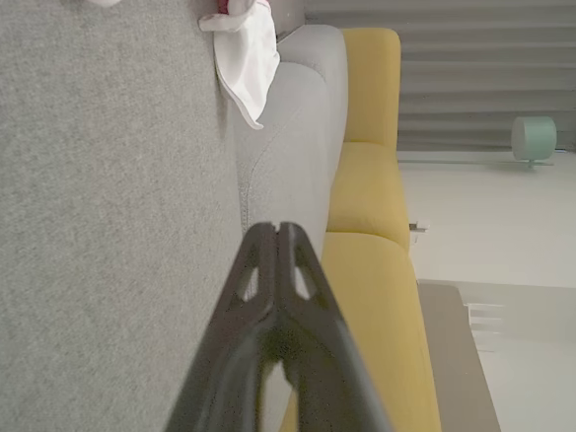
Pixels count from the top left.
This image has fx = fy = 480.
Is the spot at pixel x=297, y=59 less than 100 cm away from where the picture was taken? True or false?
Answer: False.
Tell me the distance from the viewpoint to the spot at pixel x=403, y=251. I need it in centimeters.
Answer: Maybe 179.5 cm.
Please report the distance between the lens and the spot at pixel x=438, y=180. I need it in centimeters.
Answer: I'd say 322.8 cm.
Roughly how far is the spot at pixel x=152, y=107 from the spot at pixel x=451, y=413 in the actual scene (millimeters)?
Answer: The distance is about 1455 mm.
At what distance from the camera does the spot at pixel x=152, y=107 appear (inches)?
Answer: About 9.0 in from the camera.
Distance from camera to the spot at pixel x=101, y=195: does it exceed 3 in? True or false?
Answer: True.
